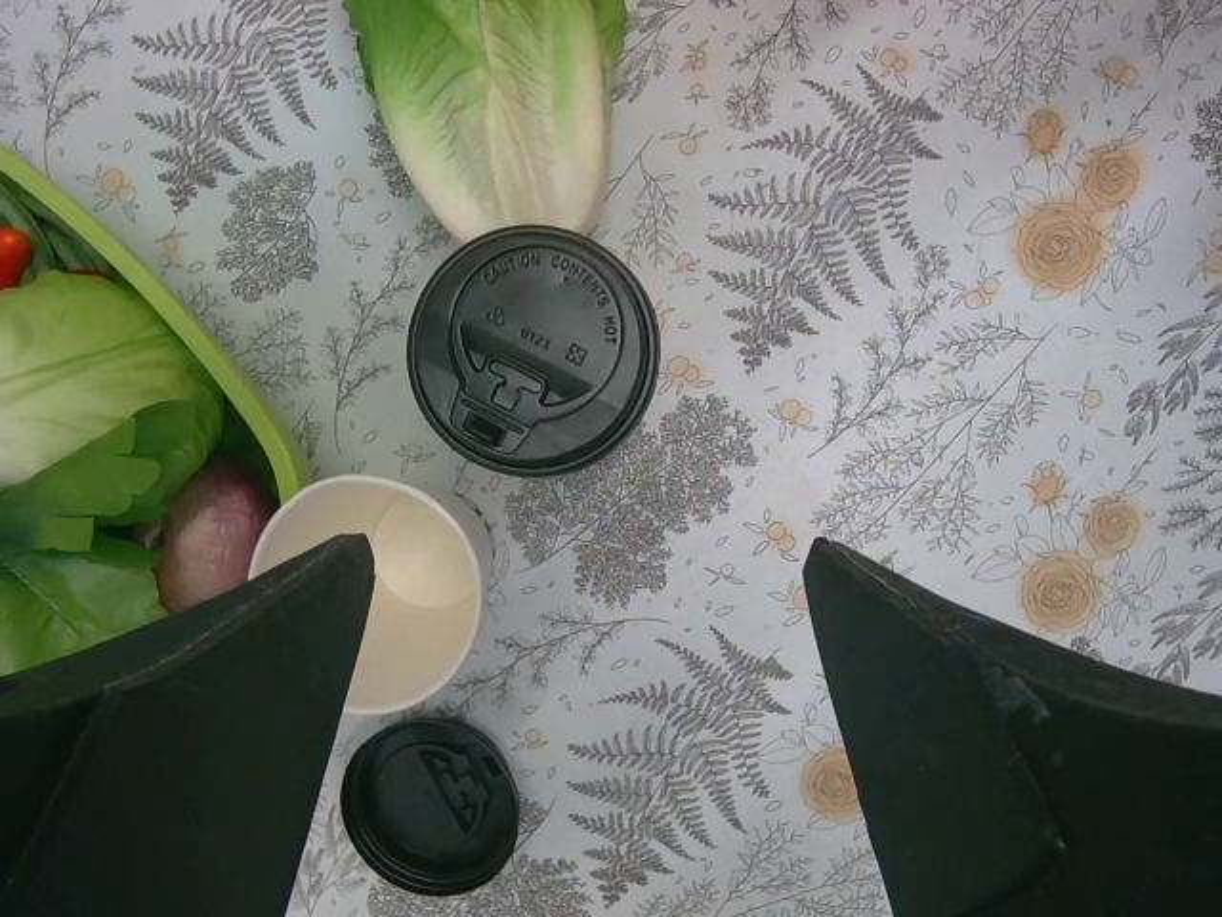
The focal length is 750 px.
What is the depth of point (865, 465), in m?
0.374
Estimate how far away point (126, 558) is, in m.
0.284
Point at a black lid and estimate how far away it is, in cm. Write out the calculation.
Position in the image: (531, 339)
Edge pixels: (445, 263), (620, 438)
Span in pixels = √((620 - 445)² + (438 - 263)²) = 247 px
Actual span ≈ 8.7 cm
Distance = focal length × actual span / span in pixels = 750 × 8.7 / 247 = 26.4 cm
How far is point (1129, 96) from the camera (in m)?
0.361
